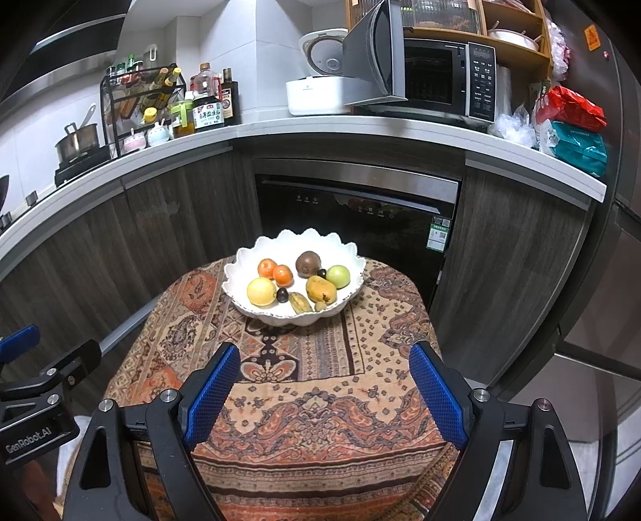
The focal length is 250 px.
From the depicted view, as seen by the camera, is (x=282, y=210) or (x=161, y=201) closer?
(x=161, y=201)

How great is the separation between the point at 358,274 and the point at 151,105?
3.454 feet

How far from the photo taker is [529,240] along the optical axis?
1.315ft

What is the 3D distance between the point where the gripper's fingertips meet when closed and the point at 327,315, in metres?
0.284

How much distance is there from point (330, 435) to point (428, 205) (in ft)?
1.607

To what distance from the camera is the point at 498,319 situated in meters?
0.544

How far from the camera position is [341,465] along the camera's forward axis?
24.3 centimetres

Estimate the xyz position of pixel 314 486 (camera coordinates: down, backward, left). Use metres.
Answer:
(0.256, -0.220, 0.011)

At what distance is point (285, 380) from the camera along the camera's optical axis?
35.7 centimetres

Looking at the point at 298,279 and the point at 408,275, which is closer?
the point at 298,279

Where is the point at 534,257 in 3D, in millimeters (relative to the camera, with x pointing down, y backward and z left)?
(-43, -410, -482)

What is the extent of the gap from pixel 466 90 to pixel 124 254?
996mm

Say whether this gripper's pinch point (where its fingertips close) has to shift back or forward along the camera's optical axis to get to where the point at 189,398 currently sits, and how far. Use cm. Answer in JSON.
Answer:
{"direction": "back", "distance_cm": 6.0}

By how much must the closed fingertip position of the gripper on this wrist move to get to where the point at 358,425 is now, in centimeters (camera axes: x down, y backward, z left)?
(16.7, -16.1, -4.7)

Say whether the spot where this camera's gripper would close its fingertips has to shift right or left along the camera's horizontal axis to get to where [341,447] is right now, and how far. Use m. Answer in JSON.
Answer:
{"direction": "right", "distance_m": 0.022}

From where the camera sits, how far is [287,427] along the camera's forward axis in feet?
0.954

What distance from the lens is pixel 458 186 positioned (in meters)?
0.442

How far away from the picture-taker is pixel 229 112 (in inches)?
28.19

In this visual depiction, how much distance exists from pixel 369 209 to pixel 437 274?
0.239 meters

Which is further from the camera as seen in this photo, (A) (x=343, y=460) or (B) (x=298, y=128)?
(B) (x=298, y=128)

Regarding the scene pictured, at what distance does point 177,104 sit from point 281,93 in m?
0.430

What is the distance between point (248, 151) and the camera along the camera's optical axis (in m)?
0.679

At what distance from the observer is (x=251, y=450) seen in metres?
0.258

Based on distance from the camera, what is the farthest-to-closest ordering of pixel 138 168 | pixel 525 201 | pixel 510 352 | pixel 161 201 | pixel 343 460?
pixel 510 352 → pixel 161 201 → pixel 138 168 → pixel 525 201 → pixel 343 460

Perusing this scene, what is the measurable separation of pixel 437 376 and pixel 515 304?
610 millimetres

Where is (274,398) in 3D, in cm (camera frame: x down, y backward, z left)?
(18.1, -32.7, 7.2)

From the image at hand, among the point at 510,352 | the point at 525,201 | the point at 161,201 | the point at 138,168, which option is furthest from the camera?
the point at 510,352
